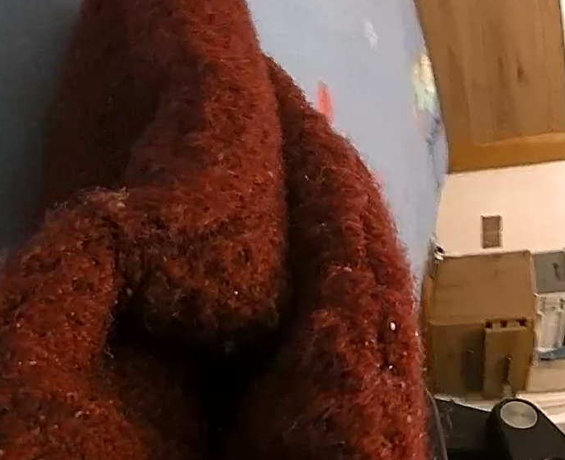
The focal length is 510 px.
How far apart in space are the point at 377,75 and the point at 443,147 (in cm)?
93.2

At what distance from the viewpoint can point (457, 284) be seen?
2.029m

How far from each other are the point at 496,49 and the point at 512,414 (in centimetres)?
172.1

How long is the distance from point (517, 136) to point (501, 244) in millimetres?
555

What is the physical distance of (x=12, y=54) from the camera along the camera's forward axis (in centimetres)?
19.1

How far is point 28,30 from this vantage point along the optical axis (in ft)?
0.650

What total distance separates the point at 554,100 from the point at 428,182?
25.08 inches

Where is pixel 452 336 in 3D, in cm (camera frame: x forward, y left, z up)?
(190.4, -66.8, -43.2)

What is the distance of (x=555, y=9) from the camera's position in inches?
54.52

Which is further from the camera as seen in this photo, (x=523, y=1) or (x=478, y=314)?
(x=478, y=314)

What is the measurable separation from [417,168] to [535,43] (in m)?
0.703

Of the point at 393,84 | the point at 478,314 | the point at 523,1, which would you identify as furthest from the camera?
the point at 478,314

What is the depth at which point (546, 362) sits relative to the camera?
209.5 centimetres

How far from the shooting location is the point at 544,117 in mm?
1625

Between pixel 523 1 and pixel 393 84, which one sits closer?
pixel 393 84

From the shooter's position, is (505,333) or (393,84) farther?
(505,333)

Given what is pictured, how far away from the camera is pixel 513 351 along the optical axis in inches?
71.50

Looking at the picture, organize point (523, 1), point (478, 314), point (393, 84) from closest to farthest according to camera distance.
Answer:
point (393, 84) → point (523, 1) → point (478, 314)

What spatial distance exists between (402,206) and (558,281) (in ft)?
4.025

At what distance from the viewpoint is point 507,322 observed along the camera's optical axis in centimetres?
178.8

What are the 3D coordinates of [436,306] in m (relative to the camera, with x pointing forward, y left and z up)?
(1.967, -0.616, -0.318)

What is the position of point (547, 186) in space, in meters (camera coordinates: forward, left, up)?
(1.843, -1.065, 0.132)

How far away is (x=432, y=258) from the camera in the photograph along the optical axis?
6.791 feet
